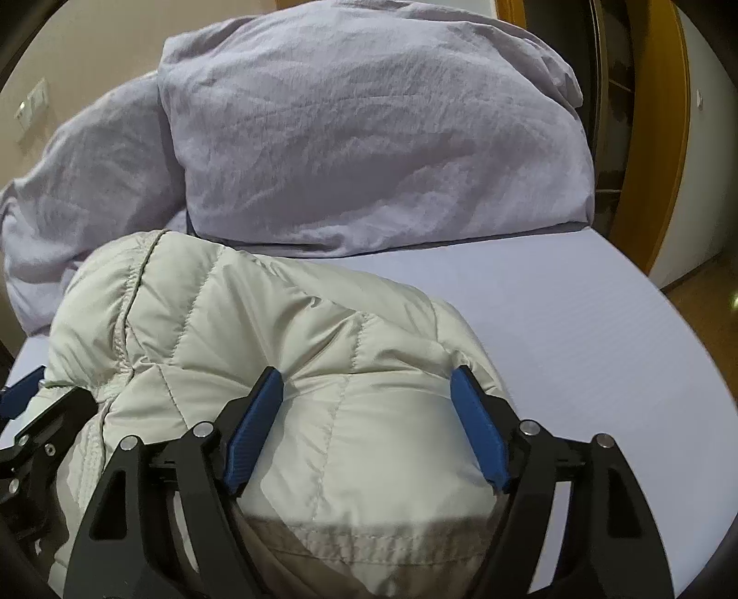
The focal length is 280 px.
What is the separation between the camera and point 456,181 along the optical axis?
250 millimetres

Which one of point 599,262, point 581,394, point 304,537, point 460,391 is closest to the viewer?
point 304,537

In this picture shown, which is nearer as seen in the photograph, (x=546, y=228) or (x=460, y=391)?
(x=460, y=391)

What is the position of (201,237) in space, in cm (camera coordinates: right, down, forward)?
(-20.2, -7.6, 29.6)

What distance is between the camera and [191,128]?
215 millimetres

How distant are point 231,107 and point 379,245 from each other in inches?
8.20

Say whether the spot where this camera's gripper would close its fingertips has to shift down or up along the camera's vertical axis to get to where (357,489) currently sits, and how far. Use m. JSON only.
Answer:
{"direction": "down", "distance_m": 0.027}

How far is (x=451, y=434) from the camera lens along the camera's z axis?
95 millimetres

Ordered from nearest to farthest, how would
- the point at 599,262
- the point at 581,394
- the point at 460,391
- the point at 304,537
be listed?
the point at 304,537 → the point at 460,391 → the point at 581,394 → the point at 599,262

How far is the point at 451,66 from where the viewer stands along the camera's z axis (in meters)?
0.189

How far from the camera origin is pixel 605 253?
25.1cm

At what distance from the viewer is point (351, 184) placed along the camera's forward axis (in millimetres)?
251

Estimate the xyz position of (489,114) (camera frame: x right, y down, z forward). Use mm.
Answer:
(123, -186, 217)

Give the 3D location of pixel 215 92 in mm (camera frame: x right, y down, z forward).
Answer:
(-146, -200, 186)

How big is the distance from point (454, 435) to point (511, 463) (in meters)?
0.035

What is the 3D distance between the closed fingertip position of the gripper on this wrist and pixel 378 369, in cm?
0.9

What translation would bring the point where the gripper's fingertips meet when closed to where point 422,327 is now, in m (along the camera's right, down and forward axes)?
(0.028, -0.022, 0.014)

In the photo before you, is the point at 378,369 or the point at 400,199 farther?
the point at 400,199

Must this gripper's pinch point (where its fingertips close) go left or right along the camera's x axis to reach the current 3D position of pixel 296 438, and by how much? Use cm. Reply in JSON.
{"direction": "left", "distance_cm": 2.8}

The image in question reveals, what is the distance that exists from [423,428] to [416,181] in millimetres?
225

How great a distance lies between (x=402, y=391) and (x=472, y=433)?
35mm

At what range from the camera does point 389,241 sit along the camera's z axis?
0.279 metres

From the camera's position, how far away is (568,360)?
0.549ft

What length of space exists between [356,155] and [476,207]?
0.431 ft

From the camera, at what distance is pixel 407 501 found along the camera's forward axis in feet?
0.238

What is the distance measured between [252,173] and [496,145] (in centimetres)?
24.9

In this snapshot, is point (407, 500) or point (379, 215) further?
point (379, 215)
